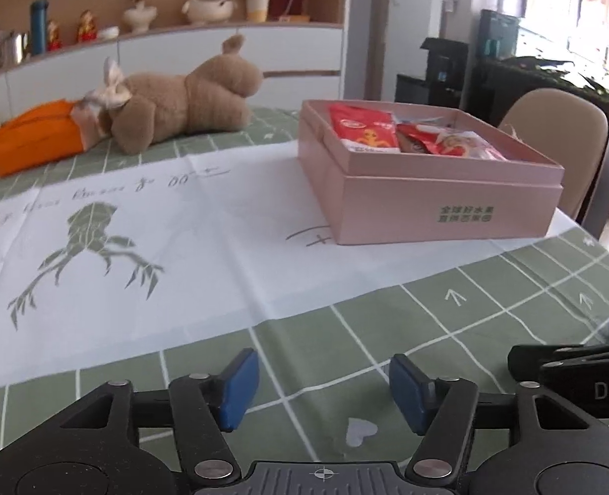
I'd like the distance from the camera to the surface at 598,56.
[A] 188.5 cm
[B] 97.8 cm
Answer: A
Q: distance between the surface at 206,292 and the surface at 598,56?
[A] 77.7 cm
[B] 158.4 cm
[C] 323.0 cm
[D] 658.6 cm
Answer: C
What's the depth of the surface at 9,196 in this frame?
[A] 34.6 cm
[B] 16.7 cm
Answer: A
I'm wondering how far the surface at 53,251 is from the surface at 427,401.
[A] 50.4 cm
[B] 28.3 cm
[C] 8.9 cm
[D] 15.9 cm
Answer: B
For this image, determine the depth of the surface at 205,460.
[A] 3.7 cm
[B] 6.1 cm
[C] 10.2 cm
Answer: B
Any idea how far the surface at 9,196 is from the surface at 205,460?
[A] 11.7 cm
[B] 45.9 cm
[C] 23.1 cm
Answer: B
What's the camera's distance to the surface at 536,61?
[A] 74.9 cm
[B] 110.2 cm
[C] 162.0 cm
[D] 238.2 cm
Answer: C
